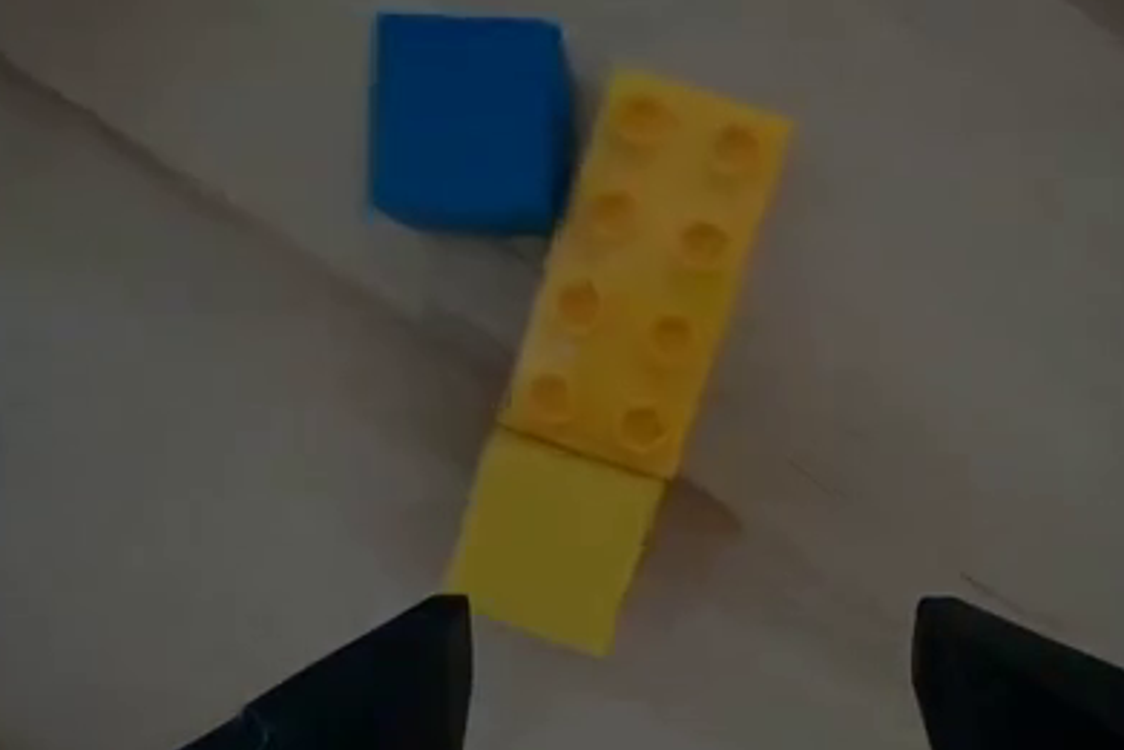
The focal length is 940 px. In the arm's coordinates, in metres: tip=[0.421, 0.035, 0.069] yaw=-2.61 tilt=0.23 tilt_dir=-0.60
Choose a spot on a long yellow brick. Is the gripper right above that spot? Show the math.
Long yellow brick: at (648, 274)
Where the gripper would land: (702, 507)
Gap right in the image ≈ -0.009 m
Gap up in the image ≈ 0.044 m
Image right, in the arm's axes = (cos(yaw), sin(yaw)) = (cos(-2.61), sin(-2.61)) = (-0.862, -0.507)
Image up, in the arm's axes = (-sin(yaw), cos(yaw)) = (0.507, -0.862)
Move = gap right × image right + gap up × image up = -0.009 × (-0.862, -0.507) + 0.044 × (0.507, -0.862) = (0.030, -0.033) m
Goal = tip + move = (0.421, 0.035) + (0.030, -0.033) = (0.451, 0.002) m
Length of the move = √(0.030² + (-0.033)²) = 0.045 m
Lined up (within 0.02 m)? 0.045 ≥ 0.02, so no
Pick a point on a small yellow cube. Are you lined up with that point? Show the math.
Small yellow cube: at (559, 535)
Where the gripper would land: (702, 507)
Gap right in the image ≈ -0.023 m
Gap up in the image ≈ 0.001 m
Image right, in the arm's axes = (cos(yaw), sin(yaw)) = (cos(-2.61), sin(-2.61)) = (-0.862, -0.507)
Image up, in the arm's axes = (-sin(yaw), cos(yaw)) = (0.507, -0.862)
Move = gap right × image right + gap up × image up = -0.023 × (-0.862, -0.507) + 0.001 × (0.507, -0.862) = (0.020, 0.011) m
Goal = tip + move = (0.421, 0.035) + (0.020, 0.011) = (0.441, 0.046) m
Length of the move = √(0.020² + 0.011²) = 0.023 m
Lined up (within 0.02 m)? 0.023 ≥ 0.02, so no
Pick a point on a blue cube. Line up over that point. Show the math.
Blue cube: at (467, 162)
Where the gripper would land: (702, 507)
Gap right in the image ≈ -0.038 m
Gap up in the image ≈ 0.061 m
Image right, in the arm's axes = (cos(yaw), sin(yaw)) = (cos(-2.61), sin(-2.61)) = (-0.862, -0.507)
Image up, in the arm's axes = (-sin(yaw), cos(yaw)) = (0.507, -0.862)
Move = gap right × image right + gap up × image up = -0.038 × (-0.862, -0.507) + 0.061 × (0.507, -0.862) = (0.064, -0.033) m
Goal = tip + move = (0.421, 0.035) + (0.064, -0.033) = (0.485, 0.002) m
Length of the move = √(0.064² + (-0.033)²) = 0.072 m
Lined up already (within 0.02 m)? 0.072 ≥ 0.02, so no
